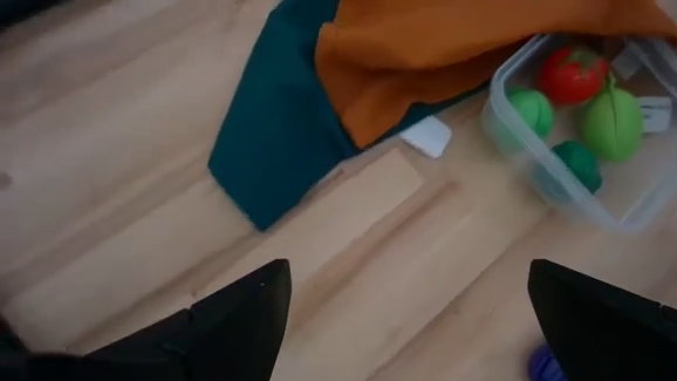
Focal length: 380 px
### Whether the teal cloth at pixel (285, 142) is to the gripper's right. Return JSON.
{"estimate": false}

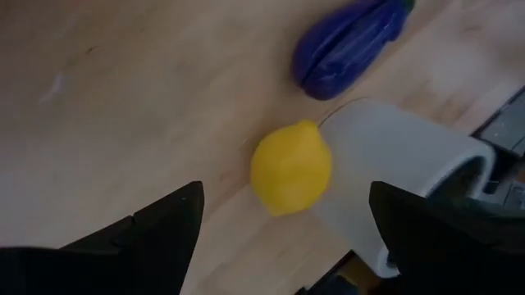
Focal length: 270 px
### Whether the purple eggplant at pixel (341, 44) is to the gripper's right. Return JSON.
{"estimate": true}

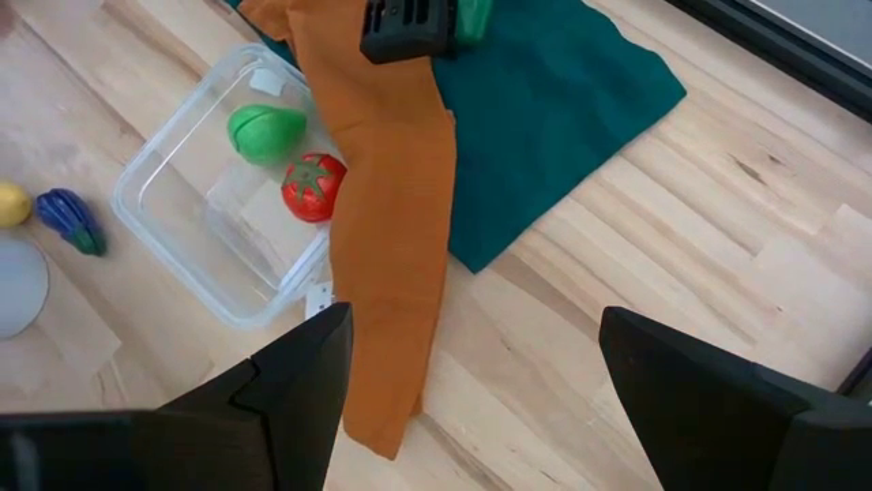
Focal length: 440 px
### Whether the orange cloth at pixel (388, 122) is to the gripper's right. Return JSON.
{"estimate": false}

